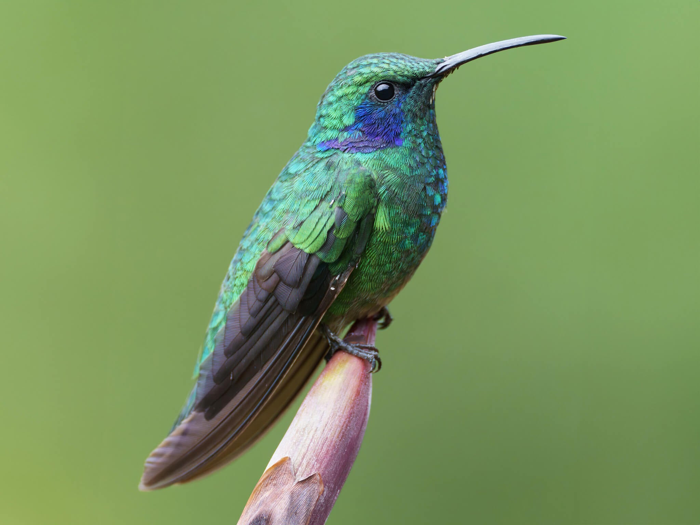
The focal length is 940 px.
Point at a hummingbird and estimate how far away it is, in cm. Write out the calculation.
Location: (318, 255)
Opposite edges: (164, 486), (496, 42)
Span in the image = √((496 - 164)² + (486 - 42)²) = 554 px
Real span ≈ 9.1 cm
Depth = focal length · real span / span in the image = 940 · 9.1 / 554 = 15.4 cm
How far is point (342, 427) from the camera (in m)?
0.13
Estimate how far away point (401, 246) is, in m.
0.15
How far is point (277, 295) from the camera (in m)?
0.15
